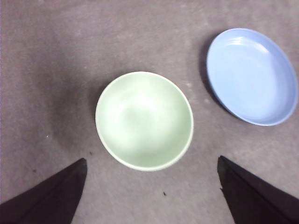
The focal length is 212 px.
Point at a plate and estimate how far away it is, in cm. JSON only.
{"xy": [252, 76], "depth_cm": 42.7}
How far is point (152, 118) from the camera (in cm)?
33.3
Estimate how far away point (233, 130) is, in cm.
38.6
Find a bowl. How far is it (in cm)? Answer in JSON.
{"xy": [144, 119], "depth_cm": 33.1}
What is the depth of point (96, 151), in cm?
31.1
